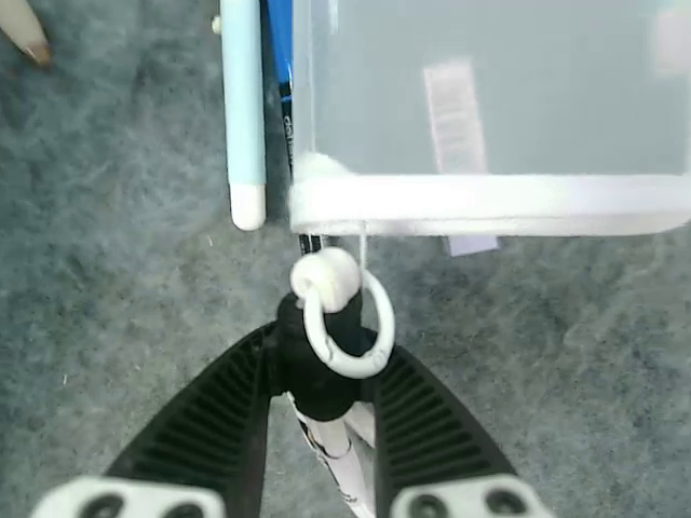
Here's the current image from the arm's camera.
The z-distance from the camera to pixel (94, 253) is 16.7 cm.
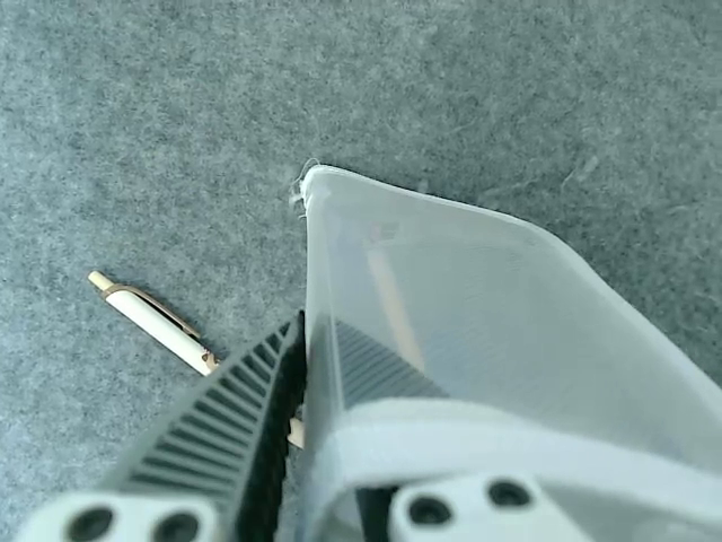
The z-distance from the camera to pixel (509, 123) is 25.6 cm.
